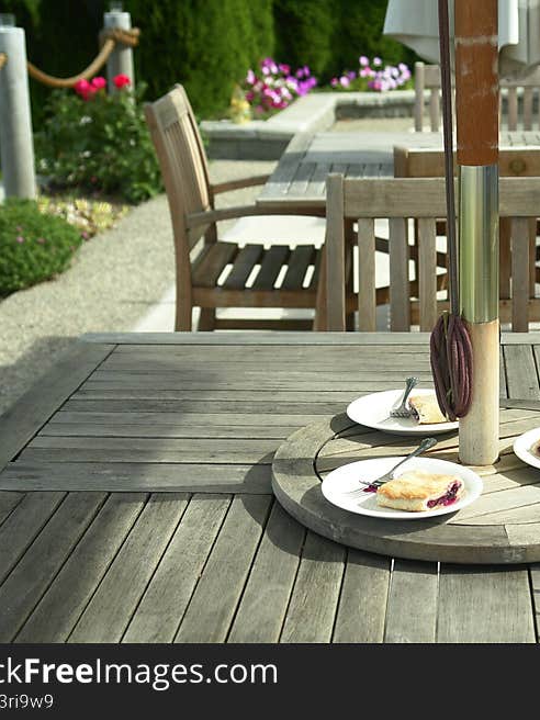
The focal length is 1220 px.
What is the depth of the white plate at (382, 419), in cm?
177.0
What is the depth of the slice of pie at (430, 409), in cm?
176.3
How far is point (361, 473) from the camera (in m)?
1.515
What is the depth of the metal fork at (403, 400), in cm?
177.4
